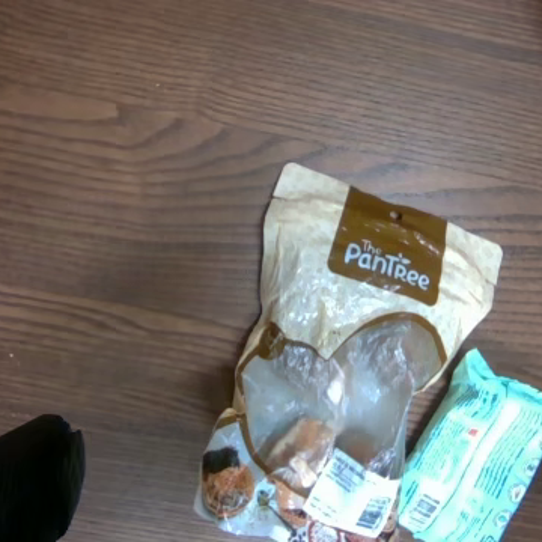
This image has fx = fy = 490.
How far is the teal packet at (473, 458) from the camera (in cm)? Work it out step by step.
Physical size ≈ 7.4 cm
Edge pixels: (424, 432), (528, 487)
Apparent size = sqrt((528 - 424)^2 + (487 - 432)^2) = 118 px
Distance = focal length * physical size / apparent size = 490 * 7.4 / 118 = 30.7 cm
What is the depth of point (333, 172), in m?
0.32
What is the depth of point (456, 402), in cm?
30.1
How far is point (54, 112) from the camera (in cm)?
30.0
